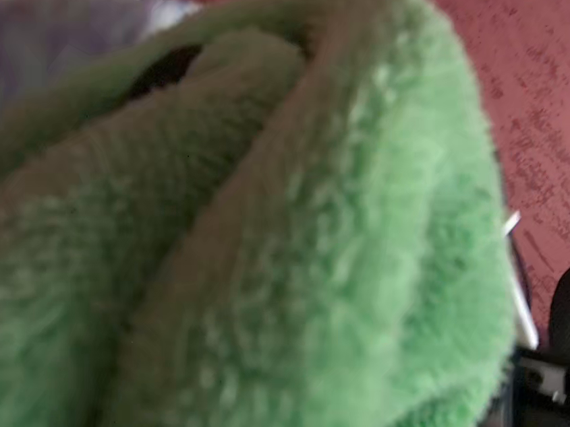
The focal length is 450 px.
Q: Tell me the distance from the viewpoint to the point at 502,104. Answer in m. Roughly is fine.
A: The point at 502,104 sits about 0.61 meters away.
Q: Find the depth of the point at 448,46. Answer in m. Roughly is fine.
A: Somewhere near 0.06 meters.
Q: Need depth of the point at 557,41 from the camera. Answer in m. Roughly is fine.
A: 0.58 meters.
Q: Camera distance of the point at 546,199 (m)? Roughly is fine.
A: Maybe 0.64 meters.
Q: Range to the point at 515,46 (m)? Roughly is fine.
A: Around 0.59 meters.
